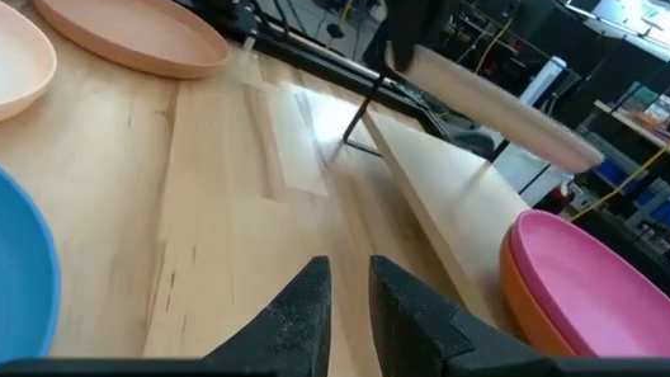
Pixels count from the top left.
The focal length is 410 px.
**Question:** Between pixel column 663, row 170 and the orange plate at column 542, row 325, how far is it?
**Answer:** The direct distance between the orange plate at column 542, row 325 and pixel column 663, row 170 works out to 3011 mm.

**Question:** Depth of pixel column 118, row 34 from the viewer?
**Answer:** Pixel column 118, row 34 has a depth from the camera of 384 mm.

